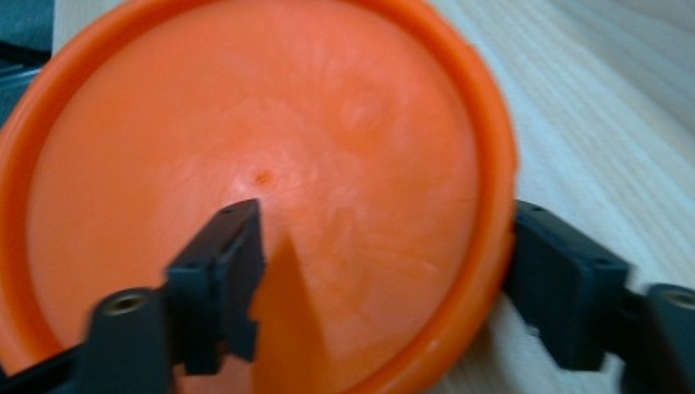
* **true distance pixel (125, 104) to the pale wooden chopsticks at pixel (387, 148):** can't see any pale wooden chopsticks
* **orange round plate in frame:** yep
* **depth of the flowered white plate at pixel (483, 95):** not found
